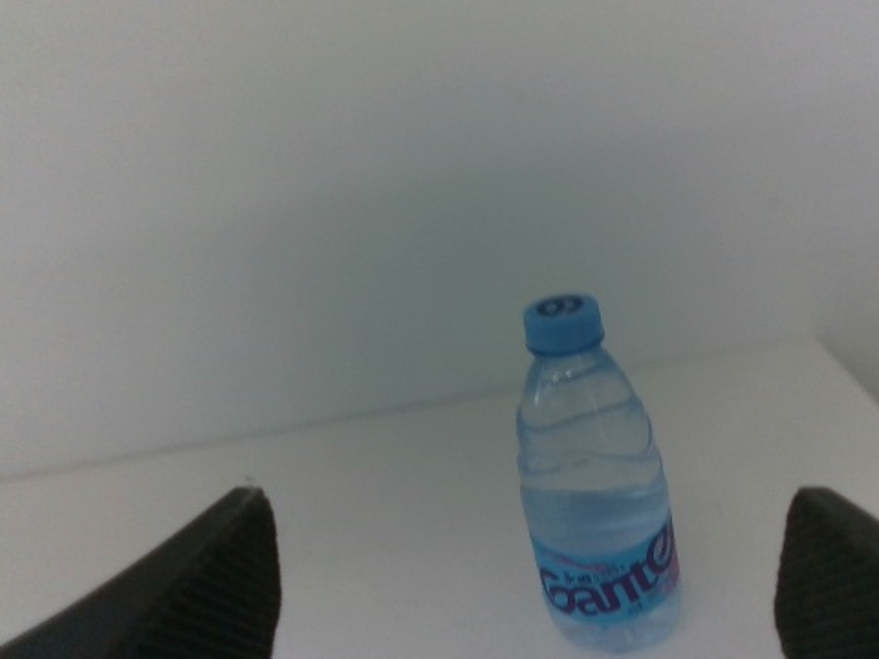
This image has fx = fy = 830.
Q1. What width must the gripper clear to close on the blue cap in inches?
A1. 1.2in

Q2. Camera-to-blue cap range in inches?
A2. 12.7in

